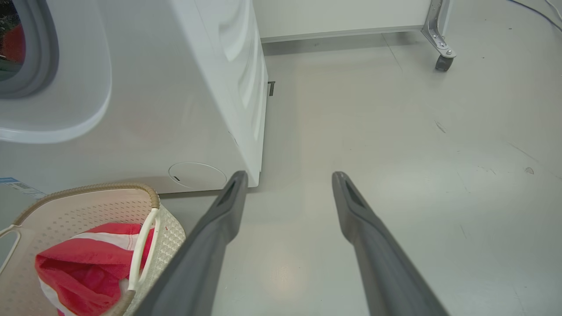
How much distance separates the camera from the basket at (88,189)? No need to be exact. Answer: ~36cm
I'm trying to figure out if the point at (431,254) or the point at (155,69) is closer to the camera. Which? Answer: the point at (155,69)
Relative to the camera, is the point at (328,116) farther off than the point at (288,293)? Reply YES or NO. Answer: YES
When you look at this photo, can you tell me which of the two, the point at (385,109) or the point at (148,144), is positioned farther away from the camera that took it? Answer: the point at (385,109)
